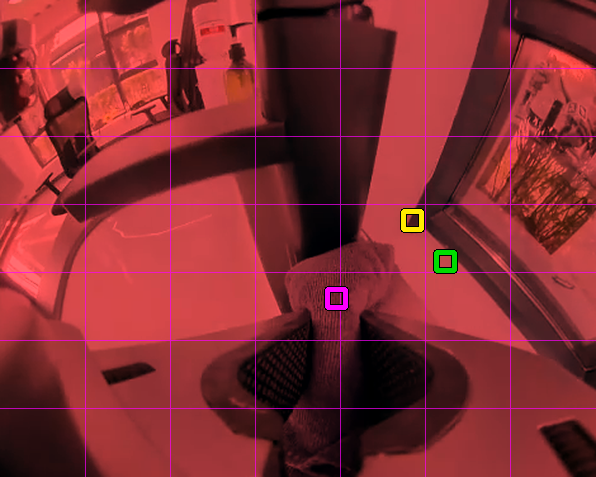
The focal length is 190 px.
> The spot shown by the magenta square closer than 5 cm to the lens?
no
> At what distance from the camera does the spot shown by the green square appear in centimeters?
47.1 cm
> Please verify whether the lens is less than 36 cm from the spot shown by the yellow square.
no
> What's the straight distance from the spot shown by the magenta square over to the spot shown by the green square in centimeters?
55.9 cm
